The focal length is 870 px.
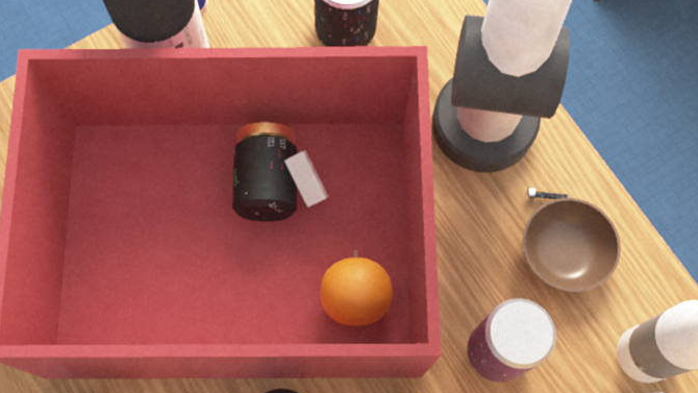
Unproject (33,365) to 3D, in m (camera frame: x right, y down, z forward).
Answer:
(-0.296, 0.158, 0.802)

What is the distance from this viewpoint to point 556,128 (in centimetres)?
101.2

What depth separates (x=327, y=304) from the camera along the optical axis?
885mm

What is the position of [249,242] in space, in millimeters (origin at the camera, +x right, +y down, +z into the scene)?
(-110, 51, 958)

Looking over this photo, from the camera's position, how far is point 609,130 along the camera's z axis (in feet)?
6.484

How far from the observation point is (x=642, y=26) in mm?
2060

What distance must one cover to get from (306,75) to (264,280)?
229 millimetres

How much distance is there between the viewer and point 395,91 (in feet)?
3.030

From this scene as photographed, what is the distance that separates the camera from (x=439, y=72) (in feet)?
3.383

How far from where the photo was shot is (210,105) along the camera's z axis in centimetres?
95.1

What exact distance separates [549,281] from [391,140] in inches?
9.36

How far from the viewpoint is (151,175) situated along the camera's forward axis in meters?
0.980

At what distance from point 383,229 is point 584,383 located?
0.267 meters

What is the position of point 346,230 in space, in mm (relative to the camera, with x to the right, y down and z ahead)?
(-3, 38, 965)

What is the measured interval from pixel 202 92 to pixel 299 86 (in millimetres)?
104

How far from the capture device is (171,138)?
995 mm

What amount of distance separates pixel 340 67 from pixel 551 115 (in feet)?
0.697
